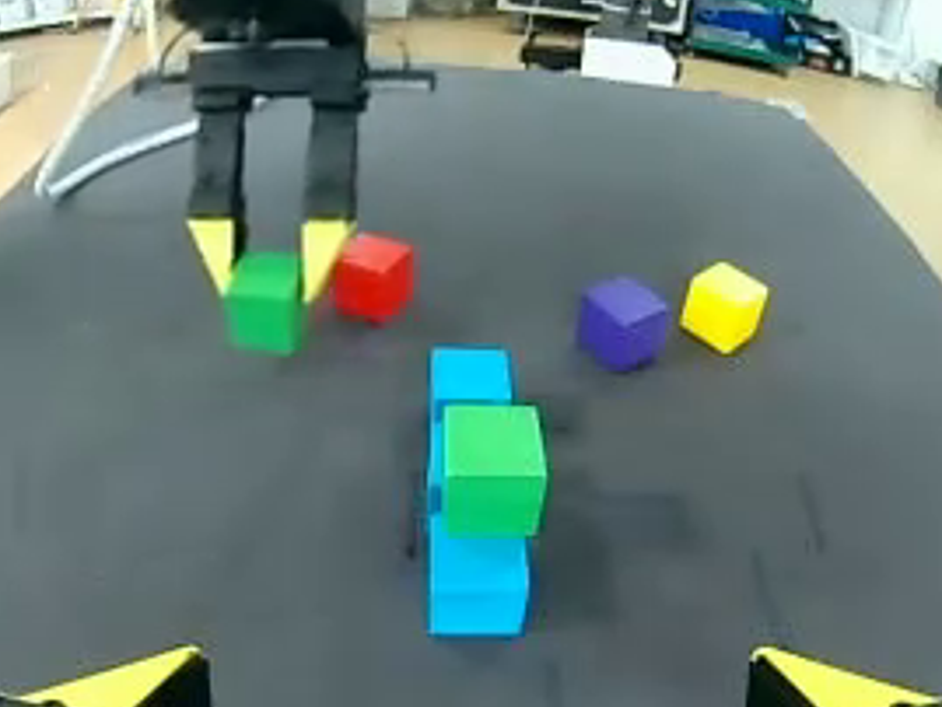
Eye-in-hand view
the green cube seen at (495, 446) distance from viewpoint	22.2 centimetres
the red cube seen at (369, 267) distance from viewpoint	34.3 centimetres
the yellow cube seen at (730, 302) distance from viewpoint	35.2 centimetres
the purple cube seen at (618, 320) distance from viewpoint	33.1 centimetres
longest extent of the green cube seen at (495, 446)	4.0 centimetres
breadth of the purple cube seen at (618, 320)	4.5 centimetres
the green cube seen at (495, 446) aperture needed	2.8 centimetres
